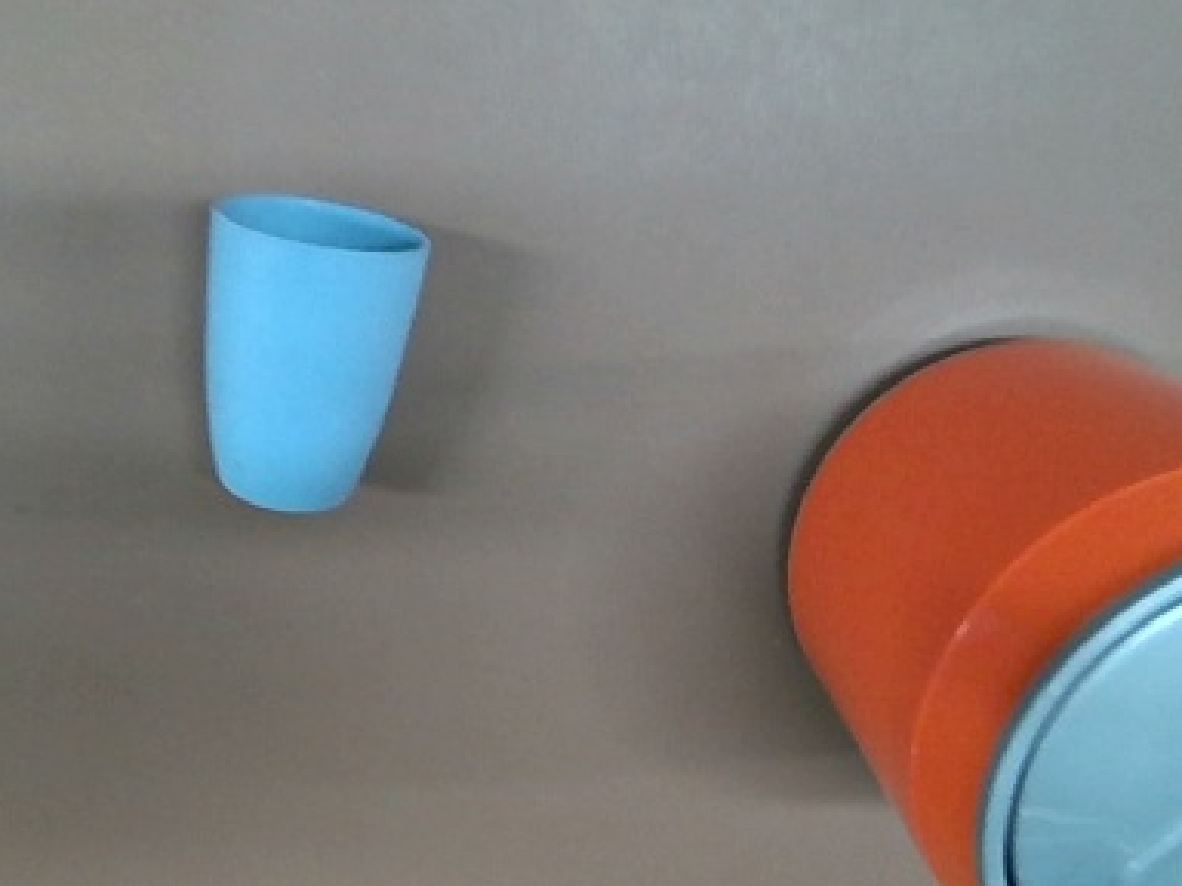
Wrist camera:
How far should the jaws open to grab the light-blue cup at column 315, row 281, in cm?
A grasp on the light-blue cup at column 315, row 281 requires a jaw opening of about 7.2 cm.
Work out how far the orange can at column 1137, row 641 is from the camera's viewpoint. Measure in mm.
The orange can at column 1137, row 641 lies at roughly 299 mm from the camera.
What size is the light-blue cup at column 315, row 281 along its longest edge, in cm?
Lengthwise, the light-blue cup at column 315, row 281 comes in at around 11.9 cm.
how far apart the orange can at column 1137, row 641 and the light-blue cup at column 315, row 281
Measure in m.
The actual distance between the orange can at column 1137, row 641 and the light-blue cup at column 315, row 281 is close to 0.275 m.
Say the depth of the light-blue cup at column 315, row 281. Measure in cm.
The camera is separated from the light-blue cup at column 315, row 281 by 41.2 cm.
